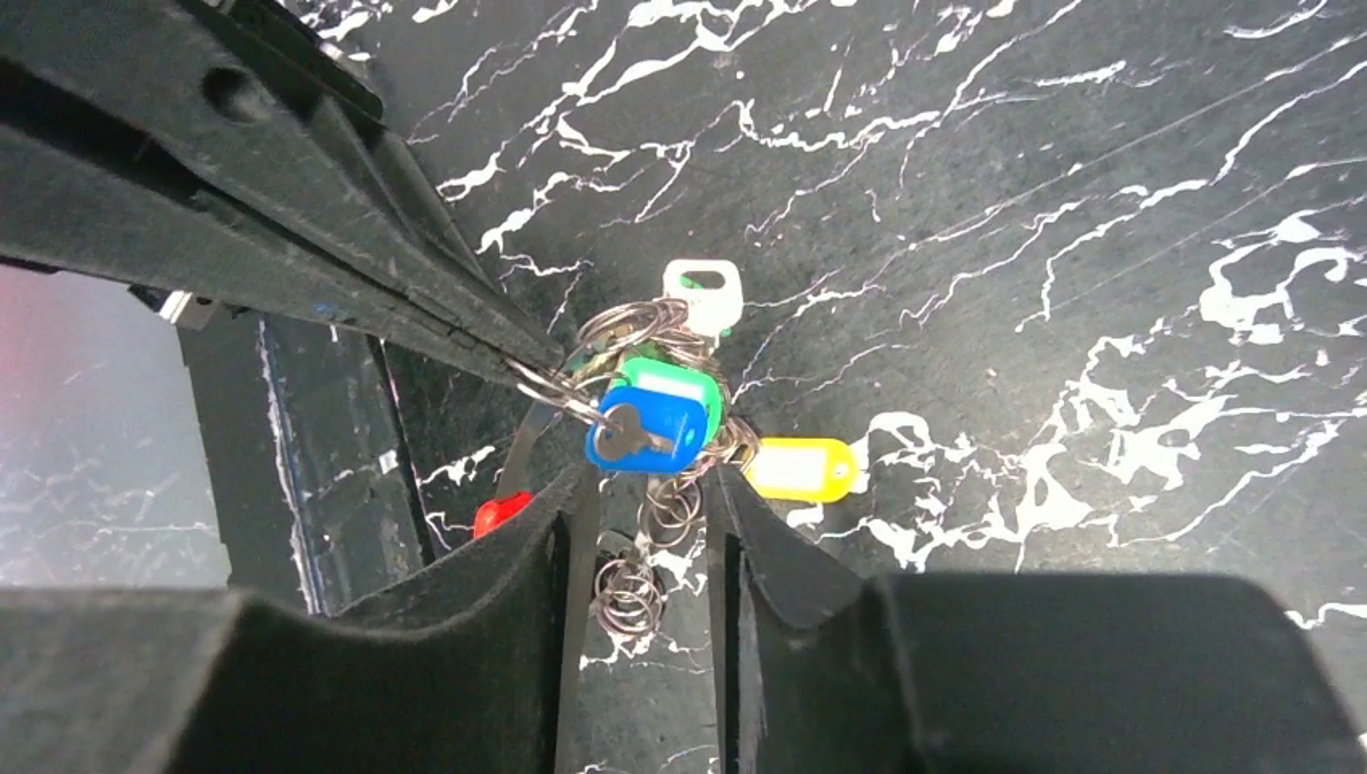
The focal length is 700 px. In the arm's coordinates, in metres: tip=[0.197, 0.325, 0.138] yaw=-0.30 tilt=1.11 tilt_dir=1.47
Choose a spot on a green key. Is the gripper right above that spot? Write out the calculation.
Green key: pixel (661, 378)
Going straight down, the gripper lands at: (781, 500)
Gap right in the picture ~ -0.006 m
Gap up in the picture ~ 0.027 m
Picture right, in the arm's axes = (cos(yaw), sin(yaw)) = (cos(-0.30), sin(-0.30)) = (0.955, -0.296)
Picture up, in the arm's axes = (-sin(yaw), cos(yaw)) = (0.296, 0.955)
Move = gap right * picture right + gap up * picture up = -0.006 * (0.955, -0.296) + 0.027 * (0.296, 0.955) = (0.002, 0.028) m
New position = tip + move = (0.197, 0.325) + (0.002, 0.028) = (0.199, 0.353) m
Distance to move = sqrt(0.002**2 + 0.028**2) = 0.028 m
Lined up (within 0.02 m)? 0.028 >= 0.02, so no
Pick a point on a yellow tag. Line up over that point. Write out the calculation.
Yellow tag: pixel (805, 468)
Going straight down, the gripper lands at: (781, 500)
Gap right in the picture ~ 0.014 m
Gap up in the picture ~ 0.010 m
Picture right, in the arm's axes = (cos(yaw), sin(yaw)) = (cos(-0.30), sin(-0.30)) = (0.955, -0.296)
Picture up, in the arm's axes = (-sin(yaw), cos(yaw)) = (0.296, 0.955)
Move = gap right * picture right + gap up * picture up = 0.014 * (0.955, -0.296) + 0.010 * (0.296, 0.955) = (0.016, 0.005) m
New position = tip + move = (0.197, 0.325) + (0.016, 0.005) = (0.213, 0.330) m
Distance to move = sqrt(0.016**2 + 0.005**2) = 0.017 m
Lined up to begin with (within 0.02 m)? 0.017 < 0.02, so yes
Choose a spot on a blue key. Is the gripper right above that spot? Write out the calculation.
Blue key: pixel (656, 442)
Going straight down, the gripper lands at: (781, 500)
Gap right in the picture ~ -0.010 m
Gap up in the picture ~ 0.012 m
Picture right, in the arm's axes = (cos(yaw), sin(yaw)) = (cos(-0.30), sin(-0.30)) = (0.955, -0.296)
Picture up, in the arm's axes = (-sin(yaw), cos(yaw)) = (0.296, 0.955)
Move = gap right * picture right + gap up * picture up = -0.010 * (0.955, -0.296) + 0.012 * (0.296, 0.955) = (-0.006, 0.014) m
New position = tip + move = (0.197, 0.325) + (-0.006, 0.014) = (0.191, 0.339) m
Distance to move = sqrt((-0.006)**2 + 0.014**2) = 0.015 m
Lined up (within 0.02 m)? 0.015 < 0.02, so yes
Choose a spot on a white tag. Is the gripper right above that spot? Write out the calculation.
White tag: pixel (714, 302)
Going straight down, the gripper lands at: (781, 500)
Gap right in the picture ~ 0.000 m
Gap up in the picture ~ 0.055 m
Picture right, in the arm's axes = (cos(yaw), sin(yaw)) = (cos(-0.30), sin(-0.30)) = (0.955, -0.296)
Picture up, in the arm's axes = (-sin(yaw), cos(yaw)) = (0.296, 0.955)
Move = gap right * picture right + gap up * picture up = 0.000 * (0.955, -0.296) + 0.055 * (0.296, 0.955) = (0.016, 0.053) m
New position = tip + move = (0.197, 0.325) + (0.016, 0.053) = (0.213, 0.378) m
Distance to move = sqrt(0.016**2 + 0.053**2) = 0.055 m
Lined up (within 0.02 m)? 0.055 >= 0.02, so no
